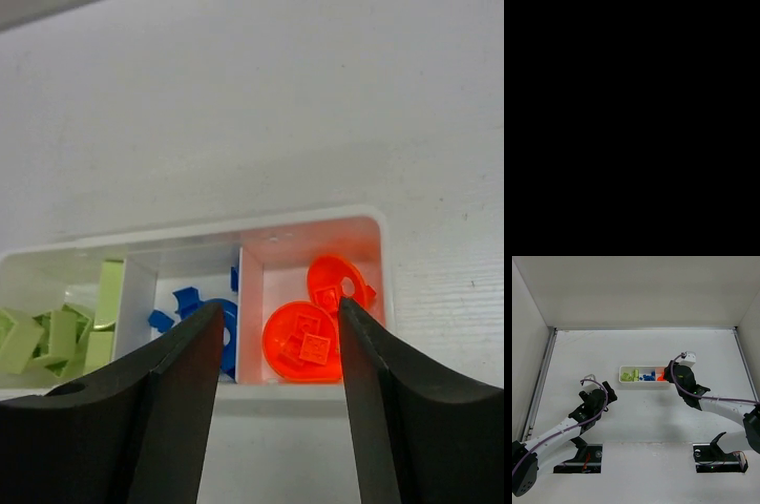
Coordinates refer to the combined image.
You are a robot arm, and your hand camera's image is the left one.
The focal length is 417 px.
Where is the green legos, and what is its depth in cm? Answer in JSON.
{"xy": [53, 336], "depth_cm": 26.9}
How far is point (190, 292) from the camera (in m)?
0.29
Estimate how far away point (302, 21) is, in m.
0.35
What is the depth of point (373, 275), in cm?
25.9
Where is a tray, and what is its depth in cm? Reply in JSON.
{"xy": [168, 239], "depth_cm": 25.3}
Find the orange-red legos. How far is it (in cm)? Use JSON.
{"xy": [309, 340], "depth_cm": 24.7}
